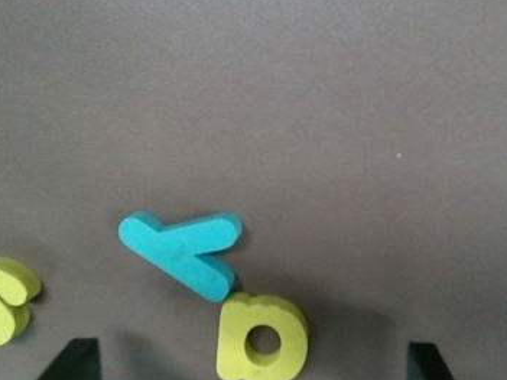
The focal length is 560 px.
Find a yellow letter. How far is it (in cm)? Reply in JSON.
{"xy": [244, 312], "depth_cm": 15.4}
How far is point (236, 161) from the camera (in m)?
0.157
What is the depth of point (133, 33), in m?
0.156
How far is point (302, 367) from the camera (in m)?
0.162
